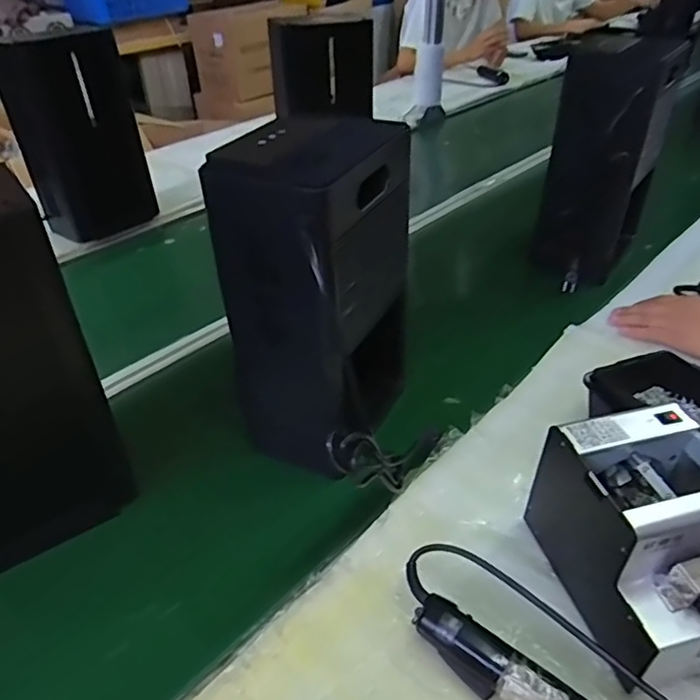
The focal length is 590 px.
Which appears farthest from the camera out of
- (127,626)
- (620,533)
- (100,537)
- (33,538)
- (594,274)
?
(594,274)

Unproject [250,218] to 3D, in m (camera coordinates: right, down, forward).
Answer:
(-0.089, -0.117, 0.534)

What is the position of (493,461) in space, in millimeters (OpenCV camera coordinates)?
(167, 129, 683)

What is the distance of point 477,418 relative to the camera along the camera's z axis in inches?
29.23

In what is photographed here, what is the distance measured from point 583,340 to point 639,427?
0.351 metres

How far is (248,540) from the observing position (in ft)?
2.457

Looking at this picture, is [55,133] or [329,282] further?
[55,133]

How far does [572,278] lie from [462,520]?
0.543 metres

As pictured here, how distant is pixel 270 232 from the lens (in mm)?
532

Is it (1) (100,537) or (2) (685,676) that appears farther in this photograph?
(1) (100,537)

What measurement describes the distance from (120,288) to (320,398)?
2.035ft

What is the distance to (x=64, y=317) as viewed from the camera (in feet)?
1.705

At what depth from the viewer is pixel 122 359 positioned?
1070 mm

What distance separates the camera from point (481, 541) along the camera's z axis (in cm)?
58.9

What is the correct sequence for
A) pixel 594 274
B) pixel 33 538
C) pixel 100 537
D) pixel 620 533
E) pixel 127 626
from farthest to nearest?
pixel 594 274 > pixel 100 537 > pixel 33 538 > pixel 127 626 > pixel 620 533

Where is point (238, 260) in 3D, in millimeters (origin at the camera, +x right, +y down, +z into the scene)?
(-105, -85, 566)

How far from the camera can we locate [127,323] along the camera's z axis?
107.7 centimetres

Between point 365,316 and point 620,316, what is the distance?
1.600 feet

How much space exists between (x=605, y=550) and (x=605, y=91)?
2.051 feet

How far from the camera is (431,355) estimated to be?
142.5cm

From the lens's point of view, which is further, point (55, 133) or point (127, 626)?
point (55, 133)

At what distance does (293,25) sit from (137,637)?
1.131 metres

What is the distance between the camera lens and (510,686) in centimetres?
45.0
